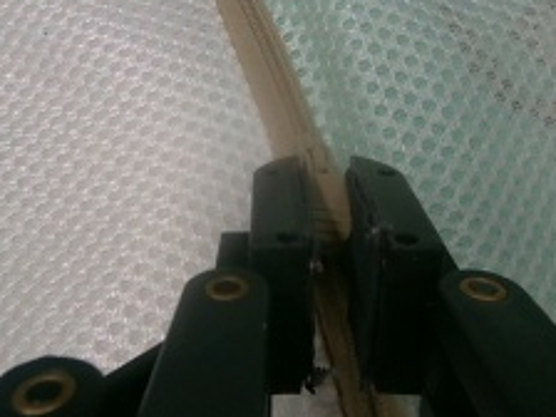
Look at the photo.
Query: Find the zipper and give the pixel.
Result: <242, 21>
